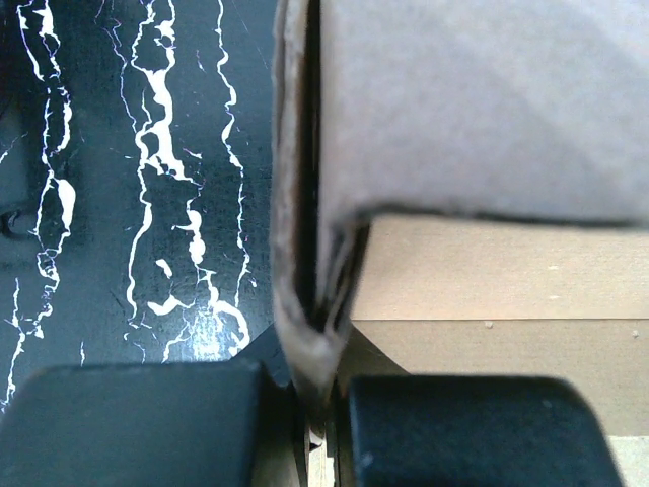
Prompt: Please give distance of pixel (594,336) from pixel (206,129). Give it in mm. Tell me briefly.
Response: Around 233 mm, point to point.

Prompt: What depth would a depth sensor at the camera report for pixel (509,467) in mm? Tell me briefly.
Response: 29 mm.

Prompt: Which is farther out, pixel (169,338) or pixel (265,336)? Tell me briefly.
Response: Pixel (169,338) sits farther back.

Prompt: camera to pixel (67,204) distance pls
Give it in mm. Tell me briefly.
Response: Roughly 210 mm.

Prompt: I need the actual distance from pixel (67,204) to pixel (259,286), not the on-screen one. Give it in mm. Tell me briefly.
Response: It's about 112 mm.

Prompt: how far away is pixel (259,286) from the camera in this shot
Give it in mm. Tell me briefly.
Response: 211 mm, roughly.

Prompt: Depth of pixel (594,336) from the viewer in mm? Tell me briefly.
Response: 203 mm from the camera.

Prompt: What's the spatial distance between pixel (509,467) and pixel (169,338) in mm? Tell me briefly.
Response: Estimated: 205 mm.

